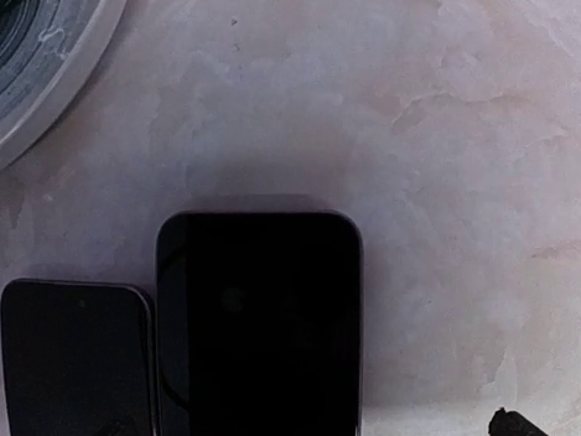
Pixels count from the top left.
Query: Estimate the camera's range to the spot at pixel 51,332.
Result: around 14.6 cm
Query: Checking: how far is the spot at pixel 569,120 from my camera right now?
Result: around 15.5 cm
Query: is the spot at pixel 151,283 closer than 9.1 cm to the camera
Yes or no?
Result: no
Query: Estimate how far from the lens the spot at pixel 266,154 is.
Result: around 16.1 cm
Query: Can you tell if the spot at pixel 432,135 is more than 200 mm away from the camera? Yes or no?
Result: no
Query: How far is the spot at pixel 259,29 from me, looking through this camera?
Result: around 16.9 cm
